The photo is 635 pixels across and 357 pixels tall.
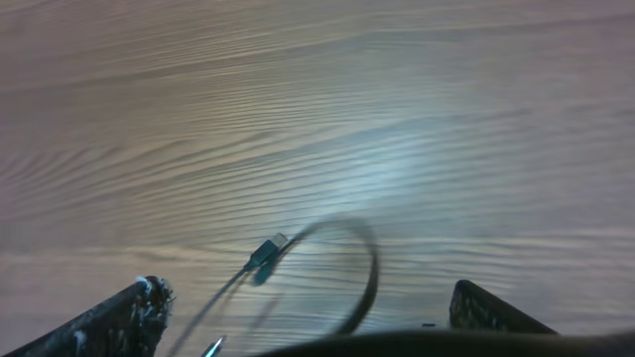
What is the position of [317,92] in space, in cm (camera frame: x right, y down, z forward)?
(0.3, -9.1, 35.0)

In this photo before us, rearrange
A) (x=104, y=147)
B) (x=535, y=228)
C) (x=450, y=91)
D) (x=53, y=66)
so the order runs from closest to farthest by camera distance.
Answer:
1. (x=535, y=228)
2. (x=450, y=91)
3. (x=104, y=147)
4. (x=53, y=66)

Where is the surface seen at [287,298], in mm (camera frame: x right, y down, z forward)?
(-28, 123, 324)

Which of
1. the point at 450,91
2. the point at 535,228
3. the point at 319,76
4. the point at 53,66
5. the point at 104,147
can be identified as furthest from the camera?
the point at 53,66

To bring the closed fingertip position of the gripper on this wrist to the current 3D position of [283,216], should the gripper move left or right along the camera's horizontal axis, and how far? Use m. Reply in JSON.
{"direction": "left", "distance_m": 0.032}

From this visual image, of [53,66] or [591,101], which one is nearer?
[591,101]

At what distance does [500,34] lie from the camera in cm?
32.6

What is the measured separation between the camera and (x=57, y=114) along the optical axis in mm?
404

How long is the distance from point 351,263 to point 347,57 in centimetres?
21.8

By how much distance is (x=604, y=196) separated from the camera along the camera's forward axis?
0.290m

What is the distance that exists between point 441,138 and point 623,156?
0.160m

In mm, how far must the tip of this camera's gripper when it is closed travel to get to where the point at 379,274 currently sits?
235

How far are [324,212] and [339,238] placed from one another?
0.030m

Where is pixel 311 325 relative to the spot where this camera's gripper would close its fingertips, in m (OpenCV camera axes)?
(-0.003, 0.112, 0.222)

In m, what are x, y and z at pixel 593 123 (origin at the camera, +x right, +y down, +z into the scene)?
(0.263, -0.050, 0.300)

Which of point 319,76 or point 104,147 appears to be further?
point 104,147

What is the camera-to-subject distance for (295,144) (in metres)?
0.346

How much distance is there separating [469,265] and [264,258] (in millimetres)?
200

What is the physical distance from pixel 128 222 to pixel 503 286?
396 mm

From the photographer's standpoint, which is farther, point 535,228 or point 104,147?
point 104,147

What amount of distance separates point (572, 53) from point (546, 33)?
3.2cm

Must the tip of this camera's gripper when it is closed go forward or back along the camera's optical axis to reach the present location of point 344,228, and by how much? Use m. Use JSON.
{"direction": "forward", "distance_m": 0.230}

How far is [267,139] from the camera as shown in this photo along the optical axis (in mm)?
352

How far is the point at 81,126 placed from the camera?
39.5 cm

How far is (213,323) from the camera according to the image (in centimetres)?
33.3

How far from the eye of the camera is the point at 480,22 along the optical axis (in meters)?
0.331

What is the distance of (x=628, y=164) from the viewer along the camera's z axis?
0.290 metres
